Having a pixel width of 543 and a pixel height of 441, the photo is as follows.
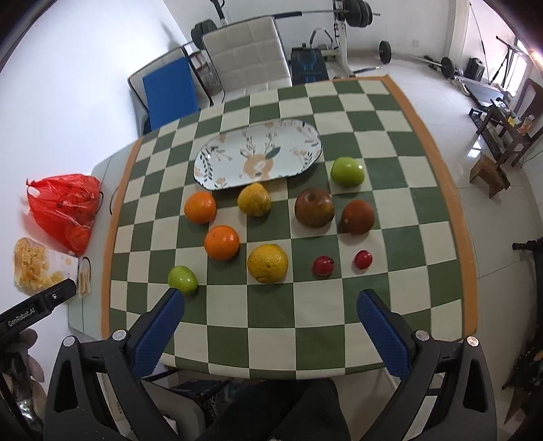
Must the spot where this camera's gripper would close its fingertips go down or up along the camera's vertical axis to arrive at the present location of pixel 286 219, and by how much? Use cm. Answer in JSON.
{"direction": "up", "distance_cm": 5.5}

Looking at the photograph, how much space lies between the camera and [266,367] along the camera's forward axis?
290 millimetres

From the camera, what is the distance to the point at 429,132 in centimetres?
34.1

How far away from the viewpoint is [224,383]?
821 millimetres

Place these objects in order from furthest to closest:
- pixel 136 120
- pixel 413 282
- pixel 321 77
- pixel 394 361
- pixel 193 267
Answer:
pixel 321 77, pixel 136 120, pixel 193 267, pixel 413 282, pixel 394 361

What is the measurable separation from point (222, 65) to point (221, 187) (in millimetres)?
940

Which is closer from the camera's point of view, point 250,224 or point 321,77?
point 250,224

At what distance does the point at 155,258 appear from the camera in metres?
0.41

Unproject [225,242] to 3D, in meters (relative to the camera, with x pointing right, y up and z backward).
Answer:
(-0.071, -0.020, -0.331)

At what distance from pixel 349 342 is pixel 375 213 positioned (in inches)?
8.55

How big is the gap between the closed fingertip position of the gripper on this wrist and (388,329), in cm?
7.6

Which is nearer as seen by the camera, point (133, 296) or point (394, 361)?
point (394, 361)

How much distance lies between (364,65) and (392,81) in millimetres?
1731

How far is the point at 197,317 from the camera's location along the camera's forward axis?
34.3cm

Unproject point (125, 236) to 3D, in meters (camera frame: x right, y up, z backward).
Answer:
(-0.375, -0.018, -0.451)

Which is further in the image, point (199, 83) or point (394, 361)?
point (199, 83)

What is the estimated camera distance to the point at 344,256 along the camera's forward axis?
0.32 m

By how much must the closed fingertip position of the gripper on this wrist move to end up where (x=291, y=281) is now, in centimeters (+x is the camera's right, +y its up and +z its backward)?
(3.3, -4.6, -19.9)

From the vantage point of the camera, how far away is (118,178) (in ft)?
1.79

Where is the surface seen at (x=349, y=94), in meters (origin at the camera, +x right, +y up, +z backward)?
(0.206, 0.349, -0.429)

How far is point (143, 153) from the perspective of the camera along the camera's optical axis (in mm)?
544

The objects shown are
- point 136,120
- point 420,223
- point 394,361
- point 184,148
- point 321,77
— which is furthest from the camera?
point 321,77

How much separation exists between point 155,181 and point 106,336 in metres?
0.44

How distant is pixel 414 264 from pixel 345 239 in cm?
13.1

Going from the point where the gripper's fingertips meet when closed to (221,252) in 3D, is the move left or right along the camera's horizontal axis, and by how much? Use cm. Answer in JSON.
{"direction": "left", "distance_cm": 7.8}

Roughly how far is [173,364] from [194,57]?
2.12 m

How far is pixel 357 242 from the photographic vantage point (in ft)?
1.05
